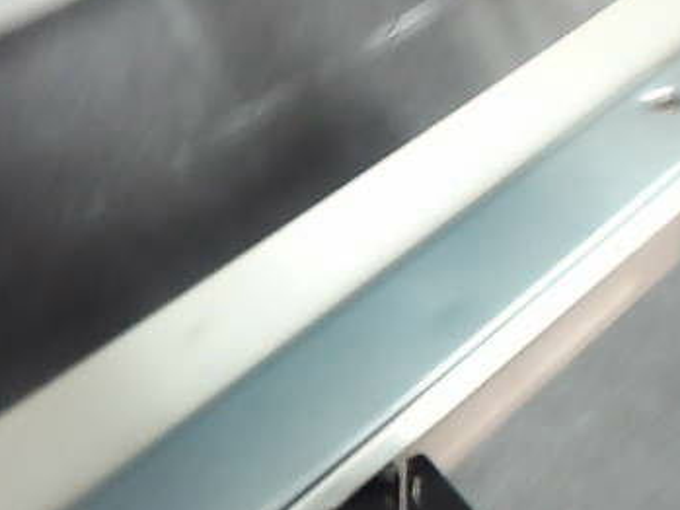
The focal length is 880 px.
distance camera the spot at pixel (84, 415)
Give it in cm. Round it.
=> 12 cm
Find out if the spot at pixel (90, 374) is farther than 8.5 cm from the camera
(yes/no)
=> yes
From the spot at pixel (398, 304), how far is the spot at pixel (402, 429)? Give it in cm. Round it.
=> 2 cm
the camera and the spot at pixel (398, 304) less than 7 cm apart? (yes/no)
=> no
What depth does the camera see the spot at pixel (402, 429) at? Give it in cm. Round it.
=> 11 cm
